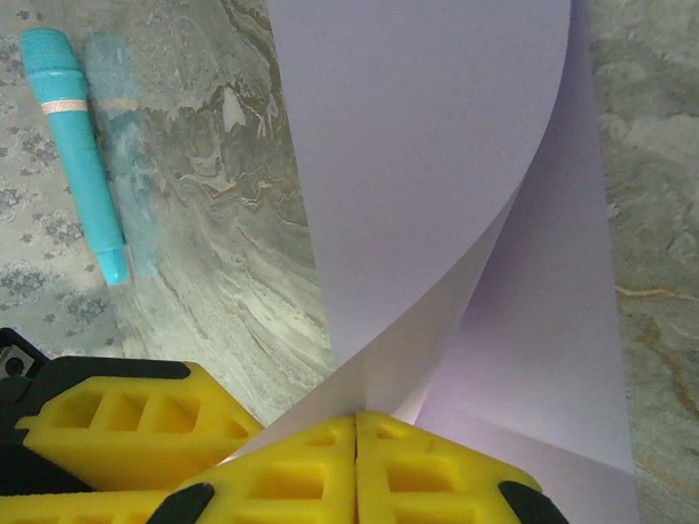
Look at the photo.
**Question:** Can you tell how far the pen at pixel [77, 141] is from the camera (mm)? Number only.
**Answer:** 409

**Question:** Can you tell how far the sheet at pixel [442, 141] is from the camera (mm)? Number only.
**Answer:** 107

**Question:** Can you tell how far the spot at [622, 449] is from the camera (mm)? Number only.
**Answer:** 88

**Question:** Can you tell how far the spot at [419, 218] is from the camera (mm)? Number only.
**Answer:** 119

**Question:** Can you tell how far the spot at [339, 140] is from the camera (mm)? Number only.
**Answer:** 138

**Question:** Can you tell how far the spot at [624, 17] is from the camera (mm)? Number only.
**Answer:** 72

